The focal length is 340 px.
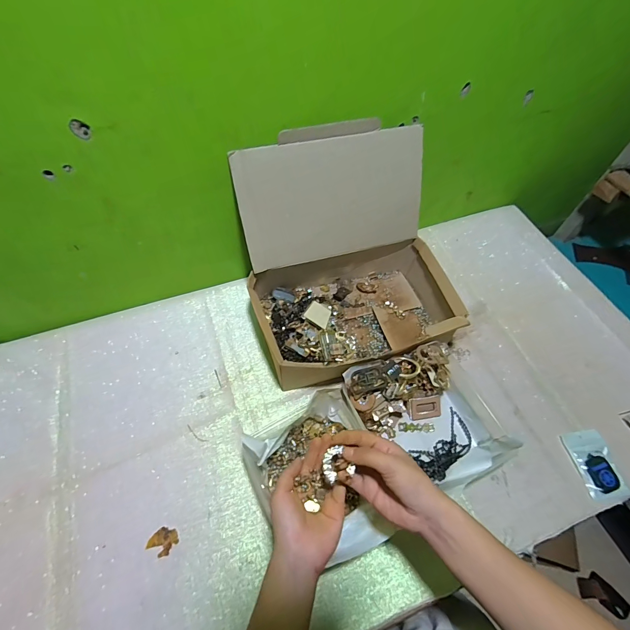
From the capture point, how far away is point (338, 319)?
25.34 inches

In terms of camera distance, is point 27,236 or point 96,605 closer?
point 96,605

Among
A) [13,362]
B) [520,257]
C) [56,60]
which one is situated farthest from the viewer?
[520,257]

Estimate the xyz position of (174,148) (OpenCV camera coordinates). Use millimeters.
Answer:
(-190, -225, 457)

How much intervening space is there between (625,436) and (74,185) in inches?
35.97

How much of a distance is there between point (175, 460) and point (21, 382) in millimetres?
297

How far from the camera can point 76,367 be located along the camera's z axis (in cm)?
59.0

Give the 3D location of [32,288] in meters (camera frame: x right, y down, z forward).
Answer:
(-0.465, -0.043, 0.556)

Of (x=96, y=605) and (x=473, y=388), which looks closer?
(x=96, y=605)

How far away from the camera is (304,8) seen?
402 millimetres

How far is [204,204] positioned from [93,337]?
1.063 ft

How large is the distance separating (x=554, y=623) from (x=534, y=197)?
0.859m

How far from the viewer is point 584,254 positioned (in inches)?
39.43

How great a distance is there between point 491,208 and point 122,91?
782mm

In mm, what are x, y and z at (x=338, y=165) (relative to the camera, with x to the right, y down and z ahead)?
(38, -243, 547)

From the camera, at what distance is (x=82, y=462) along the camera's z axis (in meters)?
0.516

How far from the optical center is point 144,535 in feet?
1.549

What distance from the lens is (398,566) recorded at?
461 millimetres

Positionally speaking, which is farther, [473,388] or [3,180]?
[473,388]

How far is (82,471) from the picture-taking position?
20.02 inches

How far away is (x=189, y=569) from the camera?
0.453 meters

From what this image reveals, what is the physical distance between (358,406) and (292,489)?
16.4cm

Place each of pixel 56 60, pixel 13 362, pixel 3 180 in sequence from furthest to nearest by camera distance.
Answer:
1. pixel 13 362
2. pixel 3 180
3. pixel 56 60
